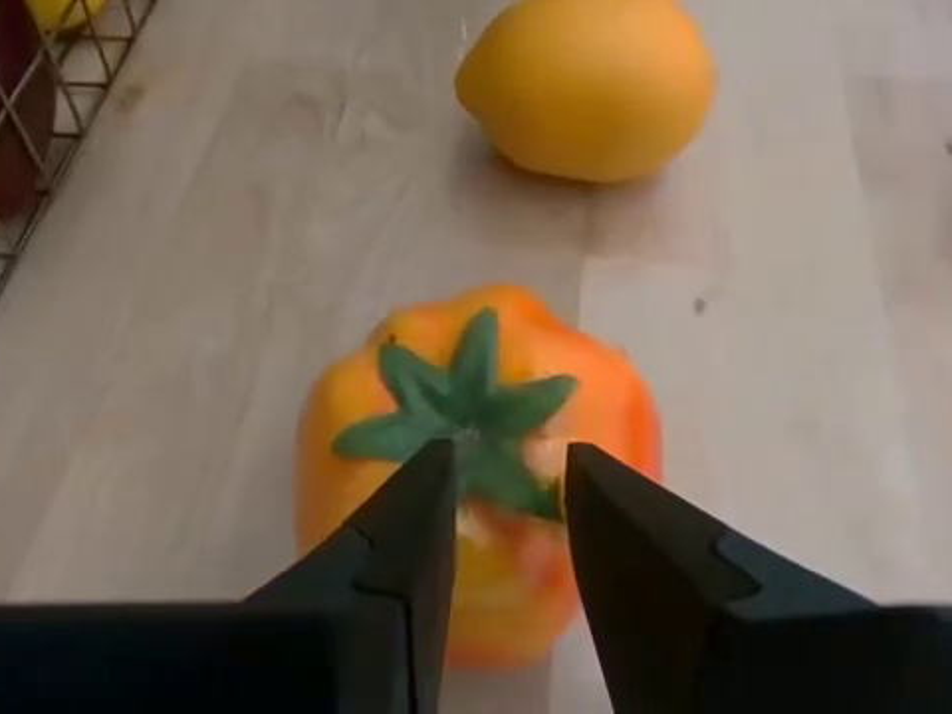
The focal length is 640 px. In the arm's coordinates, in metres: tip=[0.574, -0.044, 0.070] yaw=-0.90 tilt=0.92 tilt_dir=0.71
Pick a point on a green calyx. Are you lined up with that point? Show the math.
Green calyx: at (461, 405)
Where the gripper would land, going straight down: (518, 475)
Error right in the image ≈ -0.010 m
Error up in the image ≈ 0.014 m
Image right, in the arm's axes = (cos(yaw), sin(yaw)) = (cos(-0.90), sin(-0.90)) = (0.622, -0.783)
Image up, in the arm's axes = (-sin(yaw), cos(yaw)) = (0.783, 0.622)
Move = error right × image right + error up × image up = -0.010 × (0.622, -0.783) + 0.014 × (0.783, 0.622) = (0.005, 0.017) m
Target = tip + move = (0.574, -0.044) + (0.005, 0.017) = (0.579, -0.027) m
Distance to move = √(0.005² + 0.017²) = 0.018 m
Lined up (within 0.02 m)? 0.018 < 0.02, so yes
